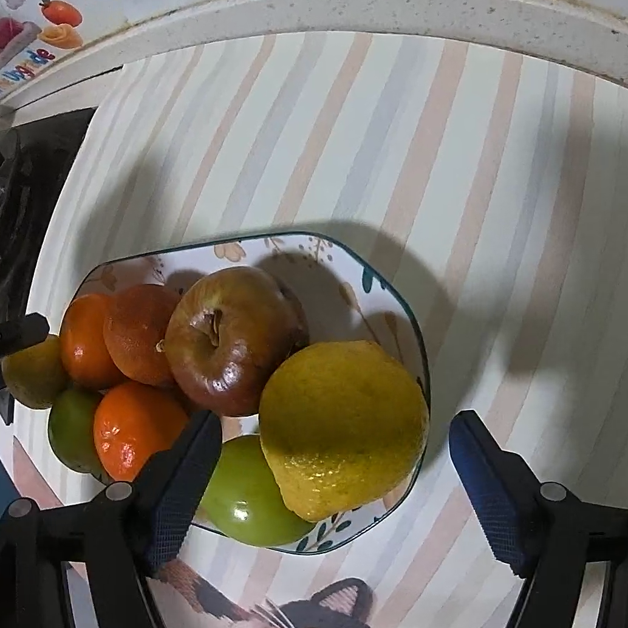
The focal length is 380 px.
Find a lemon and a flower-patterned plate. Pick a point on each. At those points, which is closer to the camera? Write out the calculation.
Lemon: at (343, 427), depth ≈ 10.7 cm
Flower-patterned plate: at (373, 293), depth ≈ 15.6 cm
Depths: 10.7 < 15.6
Closer to the camera: lemon
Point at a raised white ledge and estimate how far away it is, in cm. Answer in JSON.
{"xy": [458, 14], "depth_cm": 15.4}
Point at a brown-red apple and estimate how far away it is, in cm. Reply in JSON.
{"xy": [231, 339], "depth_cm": 13.6}
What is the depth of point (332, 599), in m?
0.172
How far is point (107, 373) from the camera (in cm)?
19.3
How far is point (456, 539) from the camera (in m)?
0.154
